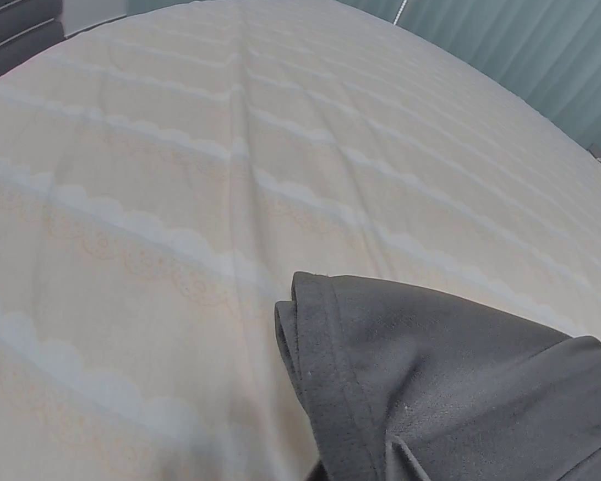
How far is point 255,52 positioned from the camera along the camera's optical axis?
34.6 cm

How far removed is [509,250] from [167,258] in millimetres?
263

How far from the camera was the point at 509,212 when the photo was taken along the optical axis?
10.14 inches

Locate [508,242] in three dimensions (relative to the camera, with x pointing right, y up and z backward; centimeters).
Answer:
(19.0, 0.5, -22.2)

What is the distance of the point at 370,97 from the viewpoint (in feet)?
1.096

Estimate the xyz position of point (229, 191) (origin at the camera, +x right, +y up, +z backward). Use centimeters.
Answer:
(-4.3, 3.0, -17.6)

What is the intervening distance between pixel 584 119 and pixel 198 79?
74.62 inches

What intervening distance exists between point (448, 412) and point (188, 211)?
0.171 metres

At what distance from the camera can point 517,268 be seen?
20.2cm

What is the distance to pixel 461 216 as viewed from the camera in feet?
0.736

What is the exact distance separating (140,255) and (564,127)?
6.410 feet

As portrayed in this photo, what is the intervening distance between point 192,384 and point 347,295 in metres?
0.076

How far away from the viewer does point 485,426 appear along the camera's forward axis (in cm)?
10.3

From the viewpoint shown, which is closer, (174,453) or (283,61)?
(174,453)

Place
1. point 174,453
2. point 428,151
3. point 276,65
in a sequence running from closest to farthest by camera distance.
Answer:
point 174,453 < point 428,151 < point 276,65

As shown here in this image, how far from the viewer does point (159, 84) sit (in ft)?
0.816

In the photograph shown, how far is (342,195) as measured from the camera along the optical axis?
19.9cm

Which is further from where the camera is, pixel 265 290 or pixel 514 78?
pixel 514 78

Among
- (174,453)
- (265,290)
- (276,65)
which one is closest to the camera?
(174,453)

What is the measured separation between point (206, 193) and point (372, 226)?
0.105 meters

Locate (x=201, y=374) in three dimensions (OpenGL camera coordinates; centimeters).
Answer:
(-4.2, -5.2, -10.8)

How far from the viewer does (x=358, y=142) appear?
253 mm

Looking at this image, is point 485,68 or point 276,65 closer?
point 276,65
